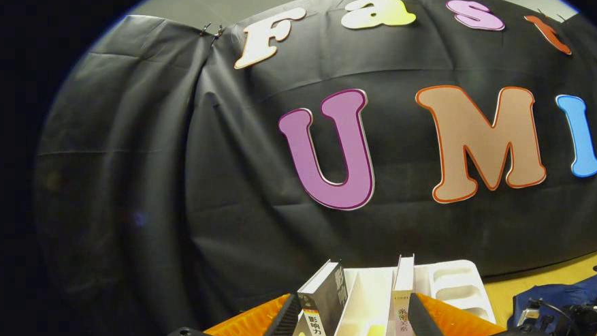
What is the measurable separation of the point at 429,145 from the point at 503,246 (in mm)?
396

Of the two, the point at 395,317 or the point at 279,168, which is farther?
the point at 279,168

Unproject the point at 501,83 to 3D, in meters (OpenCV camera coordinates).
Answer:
(0.501, -0.297, 0.350)

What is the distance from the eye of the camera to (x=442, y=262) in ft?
1.488

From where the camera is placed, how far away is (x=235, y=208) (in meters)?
0.759

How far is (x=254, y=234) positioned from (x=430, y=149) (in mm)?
641

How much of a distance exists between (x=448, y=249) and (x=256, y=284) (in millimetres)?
699

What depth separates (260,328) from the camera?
8.4 centimetres

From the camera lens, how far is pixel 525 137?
0.310 metres

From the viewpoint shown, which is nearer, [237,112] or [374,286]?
[374,286]

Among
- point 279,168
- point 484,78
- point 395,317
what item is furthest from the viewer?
point 279,168

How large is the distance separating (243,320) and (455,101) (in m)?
0.585

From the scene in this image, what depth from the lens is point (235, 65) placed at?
0.823 meters

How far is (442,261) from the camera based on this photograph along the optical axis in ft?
1.489

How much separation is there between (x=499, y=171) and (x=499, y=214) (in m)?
0.133

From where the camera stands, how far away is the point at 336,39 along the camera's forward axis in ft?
2.010

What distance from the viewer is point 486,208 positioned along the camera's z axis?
1.264 ft

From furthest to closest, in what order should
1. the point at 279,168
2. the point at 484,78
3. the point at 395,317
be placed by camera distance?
the point at 279,168 > the point at 484,78 > the point at 395,317

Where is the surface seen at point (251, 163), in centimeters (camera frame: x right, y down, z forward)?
(-16.5, -2.2, 75.2)

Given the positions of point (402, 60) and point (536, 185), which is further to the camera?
point (402, 60)

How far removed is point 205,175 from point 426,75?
81.7cm

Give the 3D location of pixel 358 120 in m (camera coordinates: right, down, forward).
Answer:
(0.151, -0.147, 0.550)

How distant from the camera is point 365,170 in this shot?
0.549 metres
